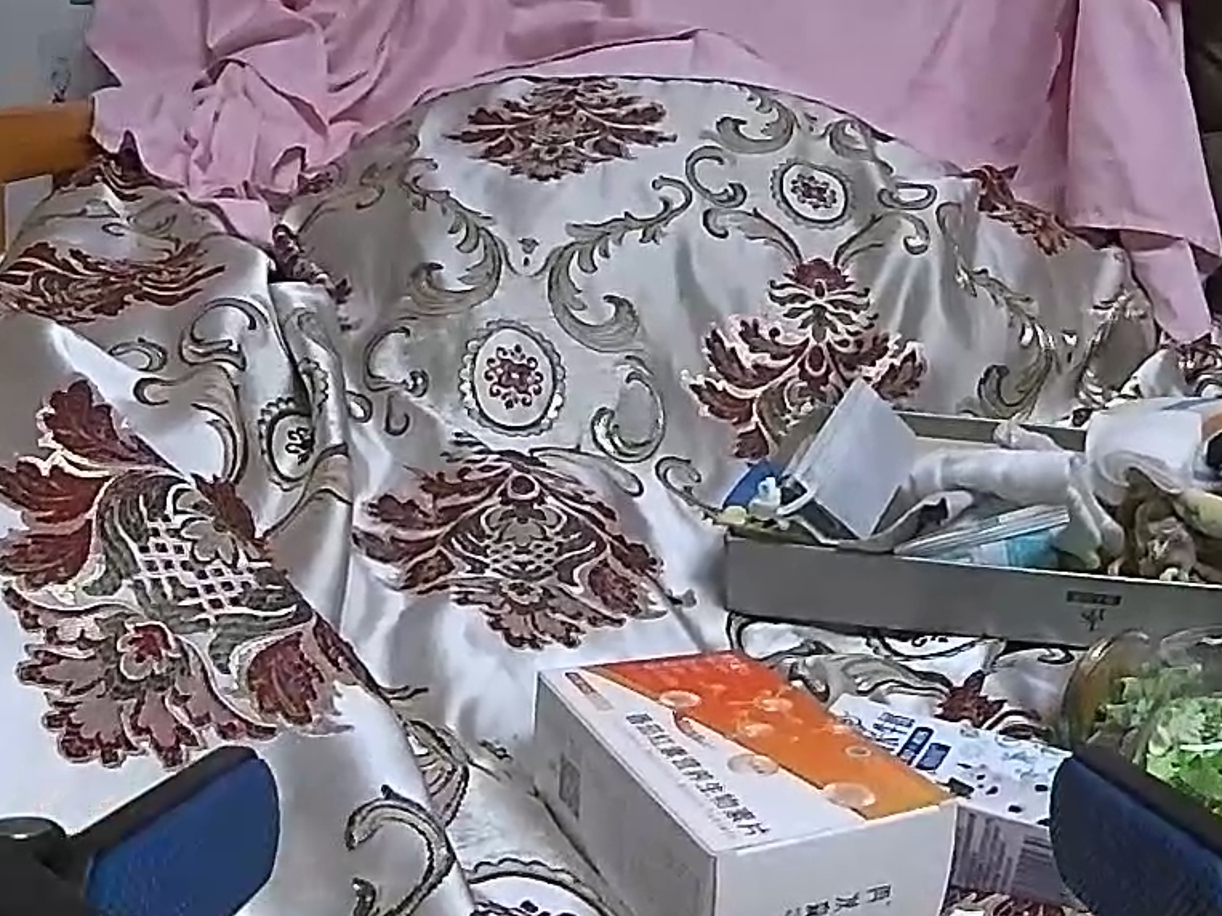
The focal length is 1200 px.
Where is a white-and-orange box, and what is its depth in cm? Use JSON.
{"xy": [751, 830], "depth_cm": 29.4}
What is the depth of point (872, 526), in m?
0.537
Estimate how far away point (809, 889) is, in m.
0.296
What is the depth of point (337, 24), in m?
1.140
